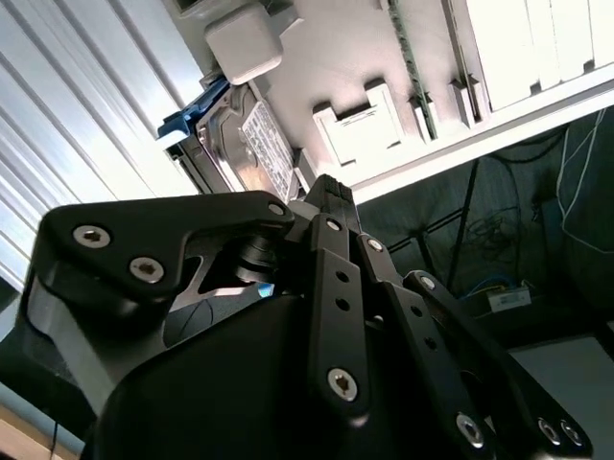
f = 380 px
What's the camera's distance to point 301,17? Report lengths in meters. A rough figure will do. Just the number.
0.29

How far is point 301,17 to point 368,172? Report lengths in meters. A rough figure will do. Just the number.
0.14

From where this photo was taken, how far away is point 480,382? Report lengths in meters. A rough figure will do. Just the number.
0.10

